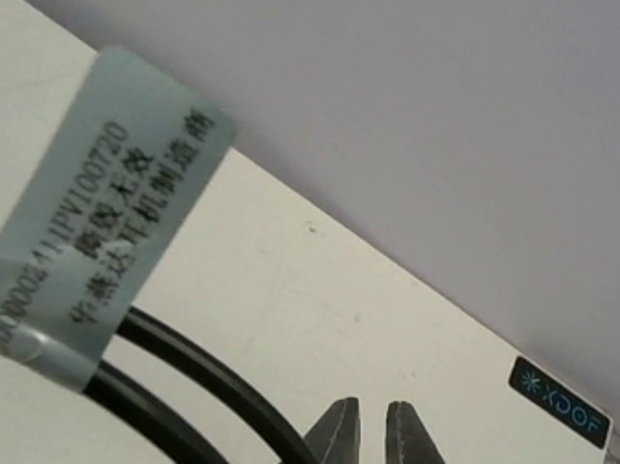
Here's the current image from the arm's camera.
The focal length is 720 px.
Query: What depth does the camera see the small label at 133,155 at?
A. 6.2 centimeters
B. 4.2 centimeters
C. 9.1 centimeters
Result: A
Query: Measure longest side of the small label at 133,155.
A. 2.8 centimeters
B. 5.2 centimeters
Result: A
